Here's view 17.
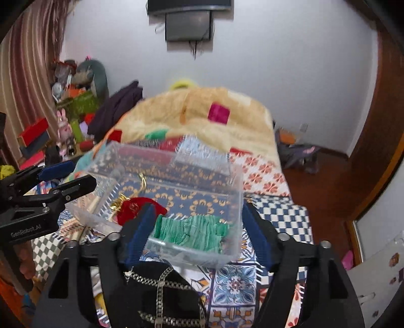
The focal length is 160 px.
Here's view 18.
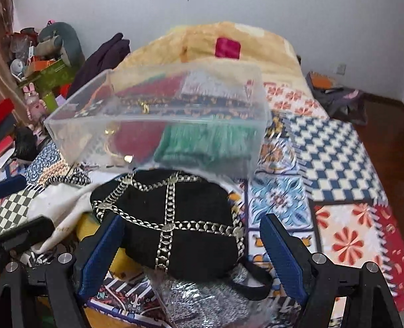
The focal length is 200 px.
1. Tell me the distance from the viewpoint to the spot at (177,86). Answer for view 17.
Roughly 132.7 centimetres
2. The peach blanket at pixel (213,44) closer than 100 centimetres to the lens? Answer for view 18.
Yes
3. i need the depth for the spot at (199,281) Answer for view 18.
Roughly 11.4 centimetres
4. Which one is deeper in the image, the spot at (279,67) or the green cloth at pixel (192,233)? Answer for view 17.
The spot at (279,67)
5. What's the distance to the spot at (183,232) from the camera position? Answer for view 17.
Roughly 20.5 centimetres
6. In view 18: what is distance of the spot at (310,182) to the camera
Roughly 20.7 centimetres
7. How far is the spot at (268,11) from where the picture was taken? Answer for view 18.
Roughly 108.4 centimetres
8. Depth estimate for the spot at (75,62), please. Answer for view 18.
Roughly 136.3 centimetres
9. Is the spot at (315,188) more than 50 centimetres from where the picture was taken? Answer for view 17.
Yes
